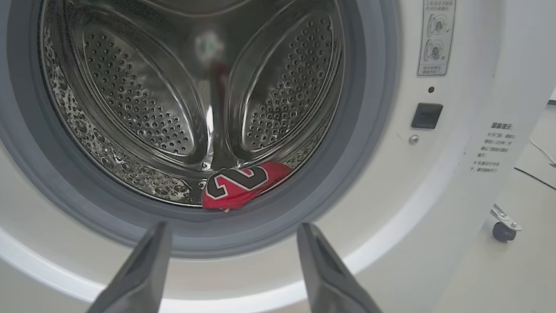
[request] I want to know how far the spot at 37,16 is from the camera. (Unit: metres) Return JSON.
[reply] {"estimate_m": 0.239}
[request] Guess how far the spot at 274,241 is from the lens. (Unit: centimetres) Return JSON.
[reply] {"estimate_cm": 31.0}
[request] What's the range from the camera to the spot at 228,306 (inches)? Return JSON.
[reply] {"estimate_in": 12.7}
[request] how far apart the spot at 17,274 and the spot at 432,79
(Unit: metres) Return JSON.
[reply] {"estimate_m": 0.402}
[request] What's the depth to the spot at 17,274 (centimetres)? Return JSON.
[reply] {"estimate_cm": 25.9}
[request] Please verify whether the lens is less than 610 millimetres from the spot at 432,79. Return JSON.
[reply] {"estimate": true}
